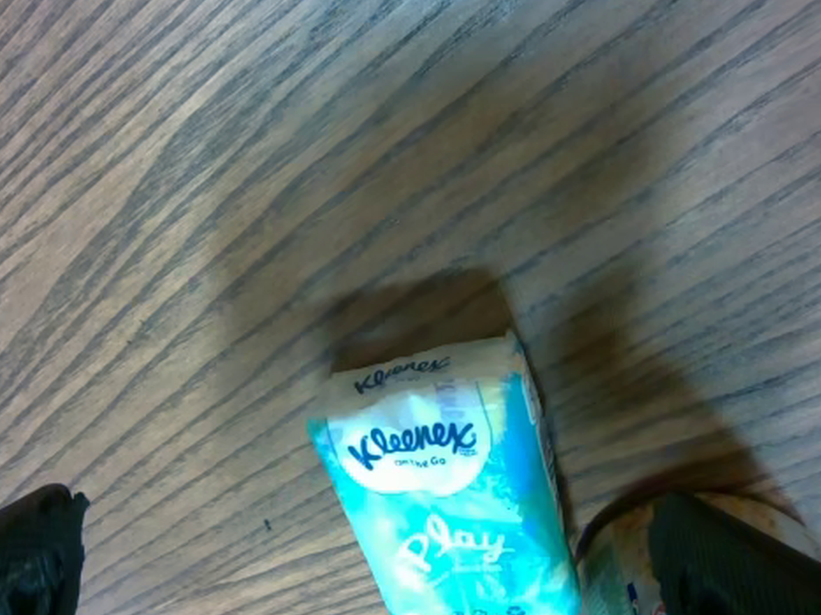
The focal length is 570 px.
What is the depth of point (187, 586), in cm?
20.1
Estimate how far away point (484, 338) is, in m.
0.147
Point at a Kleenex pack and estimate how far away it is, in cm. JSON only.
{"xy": [426, 431], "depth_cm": 12.8}
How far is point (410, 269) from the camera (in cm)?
14.3
